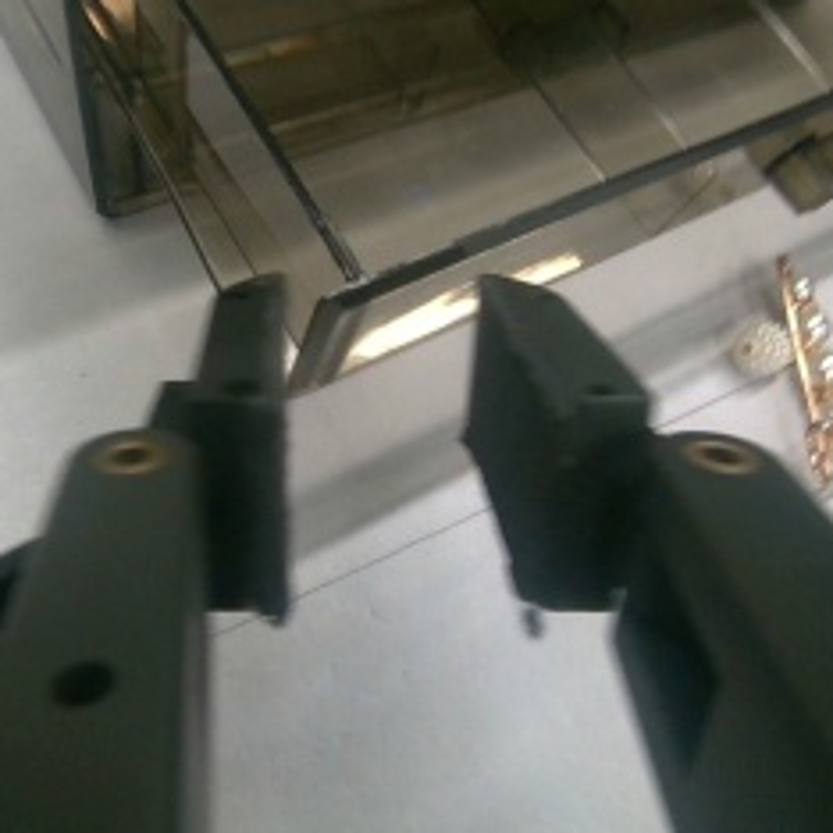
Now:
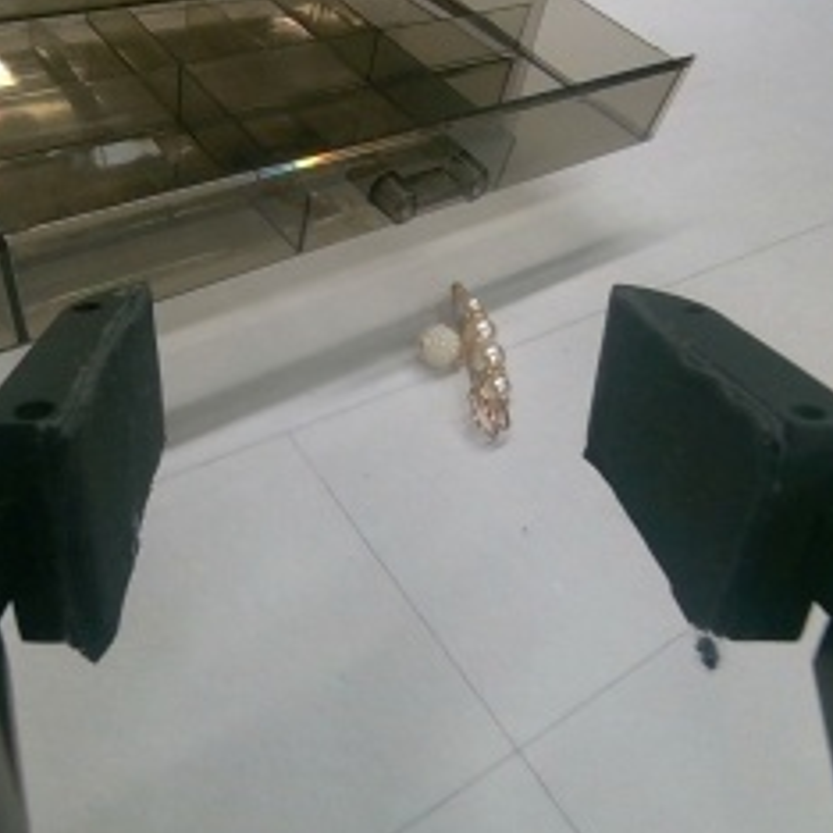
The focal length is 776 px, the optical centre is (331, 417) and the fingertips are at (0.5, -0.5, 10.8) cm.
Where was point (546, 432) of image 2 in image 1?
out of view
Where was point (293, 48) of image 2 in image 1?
out of view
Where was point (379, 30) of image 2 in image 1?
out of view
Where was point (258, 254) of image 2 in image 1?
[605, 245]
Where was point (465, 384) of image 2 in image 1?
[787, 403]
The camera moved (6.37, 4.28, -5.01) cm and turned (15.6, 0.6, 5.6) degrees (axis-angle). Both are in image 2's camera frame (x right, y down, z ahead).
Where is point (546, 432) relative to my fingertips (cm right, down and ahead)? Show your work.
Match in image 1: out of view, so can't triangulate
Depth ≈ 21.2 cm
Right of the camera = (x − centre x) × depth / focal length = (546 − 331) × 21.2 / 776 = 5.9 cm
Down from the camera = (y − centre y) × depth / focal length = (432 − 417) × 21.2 / 776 = 0.4 cm
Offset = (right, down, depth) − fingertips = (5.9, 0.4, 21.2) − (0.5, -0.5, 10.8) = (5.4, 0.9, 10.4) cm
Is that point where the fingertips would close? no
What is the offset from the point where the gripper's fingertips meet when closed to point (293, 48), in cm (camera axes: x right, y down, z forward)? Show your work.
Match in image 1: out of view, so can't triangulate
Depth ≈ 24.2 cm
Right of the camera = (x − centre x) × depth / focal length = (293 − 331) × 24.2 / 776 = -1.2 cm
Down from the camera = (y − centre y) × depth / focal length = (48 − 417) × 24.2 / 776 = -11.5 cm
Offset = (right, down, depth) − fingertips = (-1.2, -11.5, 24.2) − (0.5, -0.5, 10.8) = (-1.7, -11.0, 13.4) cm
Is that point where the fingertips would close? no
